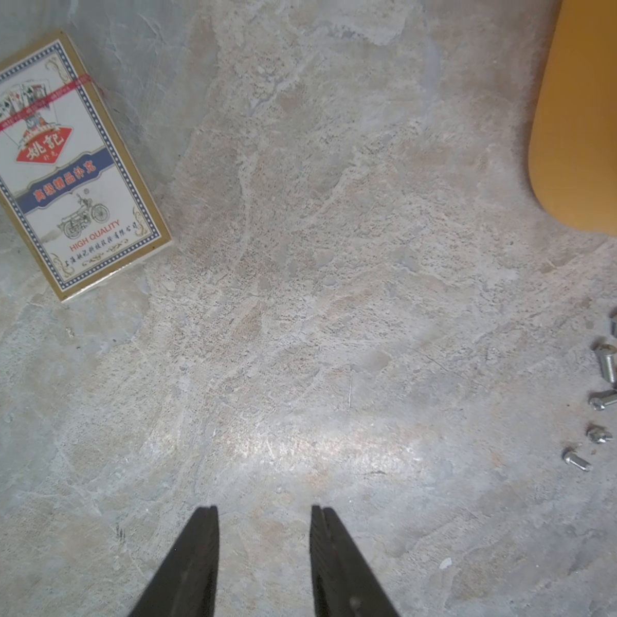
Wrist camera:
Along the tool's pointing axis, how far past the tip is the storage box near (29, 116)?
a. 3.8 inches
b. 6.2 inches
a
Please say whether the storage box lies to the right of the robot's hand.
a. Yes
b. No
b
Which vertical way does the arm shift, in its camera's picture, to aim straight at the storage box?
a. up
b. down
a
